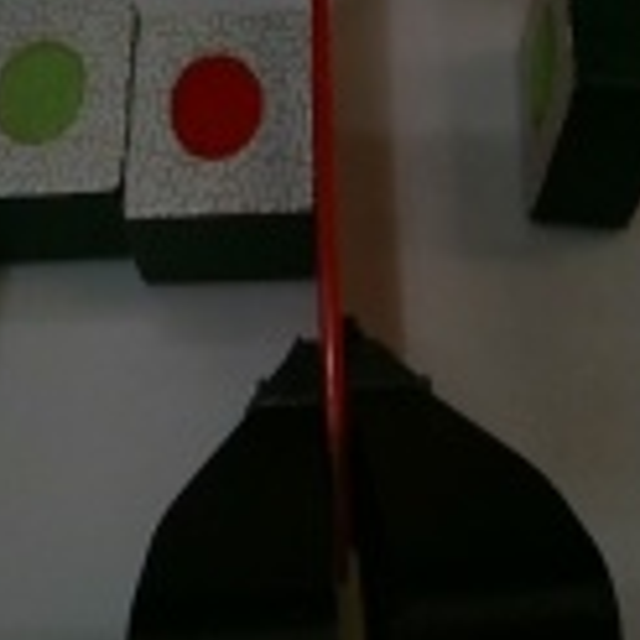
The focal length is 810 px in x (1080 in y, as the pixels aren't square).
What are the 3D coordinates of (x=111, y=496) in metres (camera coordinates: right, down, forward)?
(-0.037, 0.024, 0.145)

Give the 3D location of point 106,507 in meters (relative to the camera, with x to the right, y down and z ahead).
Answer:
(-0.038, 0.025, 0.144)

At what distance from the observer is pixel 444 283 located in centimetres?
15.7

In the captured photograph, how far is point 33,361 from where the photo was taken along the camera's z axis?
0.153 meters

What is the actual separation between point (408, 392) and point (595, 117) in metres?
0.054

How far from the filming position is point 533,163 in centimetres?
15.5

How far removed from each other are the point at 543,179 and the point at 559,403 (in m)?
0.031

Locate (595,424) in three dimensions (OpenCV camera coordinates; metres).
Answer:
(0.051, 0.014, 0.149)

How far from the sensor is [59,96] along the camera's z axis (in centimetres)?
14.5

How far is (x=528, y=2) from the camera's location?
0.579ft

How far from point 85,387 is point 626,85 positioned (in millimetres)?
103

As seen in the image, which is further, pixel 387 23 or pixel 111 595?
pixel 387 23

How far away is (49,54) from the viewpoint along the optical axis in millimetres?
148

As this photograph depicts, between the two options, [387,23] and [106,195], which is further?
[387,23]

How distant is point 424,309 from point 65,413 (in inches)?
2.73

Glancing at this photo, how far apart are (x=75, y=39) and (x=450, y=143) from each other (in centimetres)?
7.6

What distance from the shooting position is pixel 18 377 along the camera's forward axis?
0.152 meters

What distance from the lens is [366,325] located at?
15.4 cm

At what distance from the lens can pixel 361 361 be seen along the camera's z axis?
0.117m

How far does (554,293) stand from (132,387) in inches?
3.22
